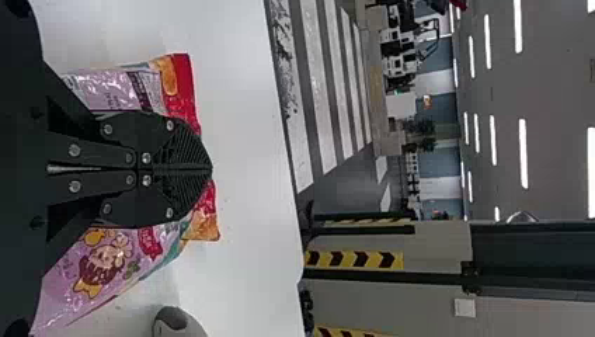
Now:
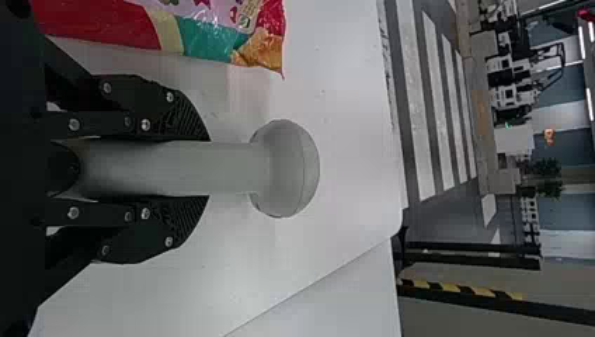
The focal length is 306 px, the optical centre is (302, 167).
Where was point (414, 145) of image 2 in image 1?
[317, 122]
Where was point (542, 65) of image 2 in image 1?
[423, 36]
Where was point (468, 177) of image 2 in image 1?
[364, 144]
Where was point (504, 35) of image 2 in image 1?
[394, 8]
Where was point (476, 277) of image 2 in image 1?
[367, 243]
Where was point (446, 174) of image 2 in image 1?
[346, 144]
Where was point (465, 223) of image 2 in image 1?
[361, 186]
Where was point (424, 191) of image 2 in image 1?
[327, 164]
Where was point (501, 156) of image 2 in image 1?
[391, 120]
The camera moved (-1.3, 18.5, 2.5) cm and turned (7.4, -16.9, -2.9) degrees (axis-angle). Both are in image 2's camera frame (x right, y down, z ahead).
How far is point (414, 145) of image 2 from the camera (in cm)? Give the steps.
Match in image 1: (317, 122)
Lens distortion: small
With the camera's turn undone = (317, 122) rotated by (-7.4, 16.9, 2.9) degrees = (412, 164)
Shift in y = 164 - 145 = 19 px
Pixels from centre = 164 - 167 = -3 px
Depth = (focal length * move down - pixels from centre * move ahead) / shift = (306 * 18.5 - (-3) * 2.5) / 19 = (5661 - (-7.5)) / 19 = 5668.5 / 19 = 298.3 cm
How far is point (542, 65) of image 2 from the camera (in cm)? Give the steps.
Match in image 1: (423, 36)
Lens distortion: small
With the camera's turn undone = (423, 36) rotated by (-7.4, 16.9, 2.9) degrees = (542, 71)
Shift in y = 71 - 65 = 6 px, too small to triangulate
Depth by eye ≈ 1122.7 cm
